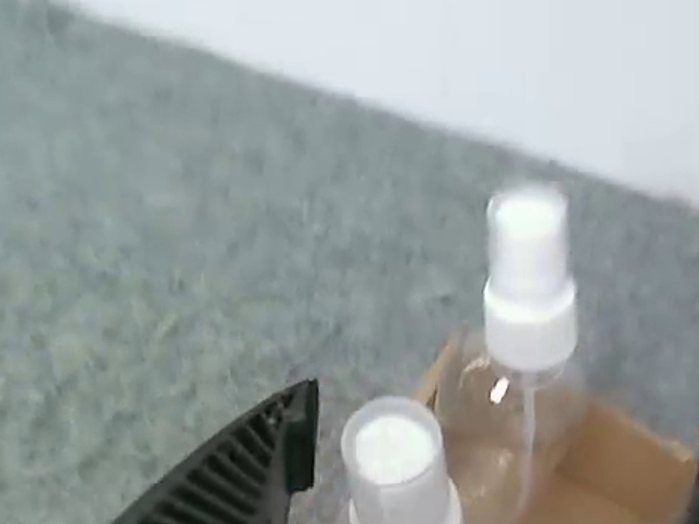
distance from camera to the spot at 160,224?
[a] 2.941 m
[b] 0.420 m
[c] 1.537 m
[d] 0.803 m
[b]
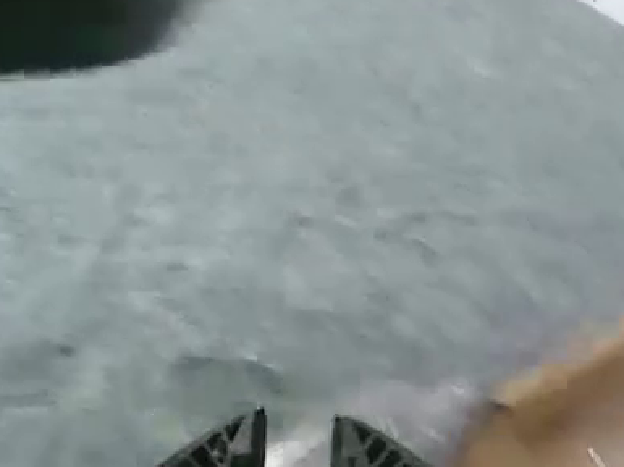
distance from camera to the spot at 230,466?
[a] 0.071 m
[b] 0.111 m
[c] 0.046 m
[b]
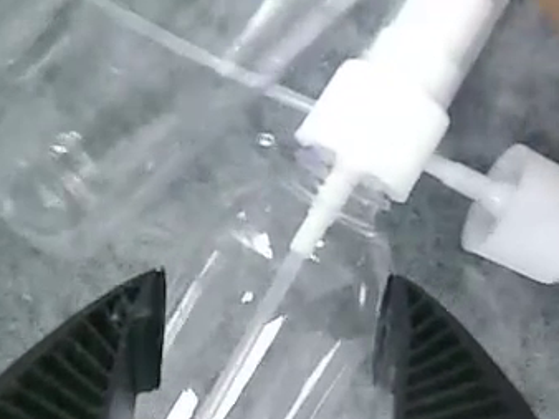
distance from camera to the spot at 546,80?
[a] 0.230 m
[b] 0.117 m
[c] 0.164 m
[c]
